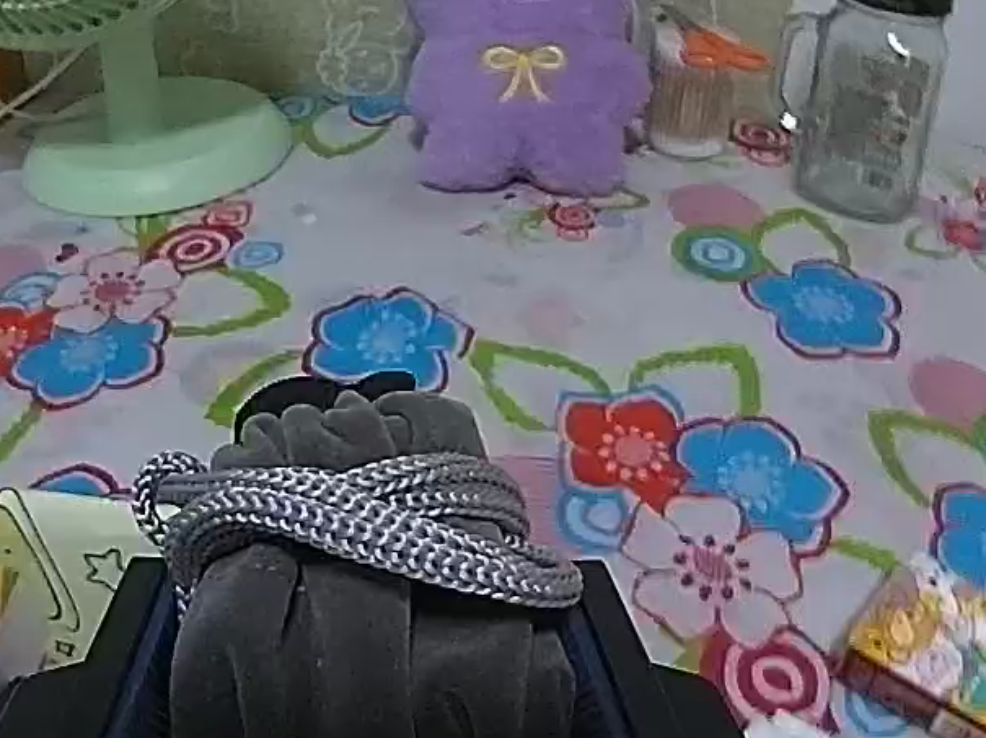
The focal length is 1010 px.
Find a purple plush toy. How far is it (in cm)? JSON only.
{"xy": [532, 80], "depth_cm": 54.2}
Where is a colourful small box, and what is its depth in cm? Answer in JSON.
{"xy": [939, 654], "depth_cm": 26.8}
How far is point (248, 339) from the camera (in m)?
0.467
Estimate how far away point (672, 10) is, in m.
0.636
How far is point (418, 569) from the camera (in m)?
0.101
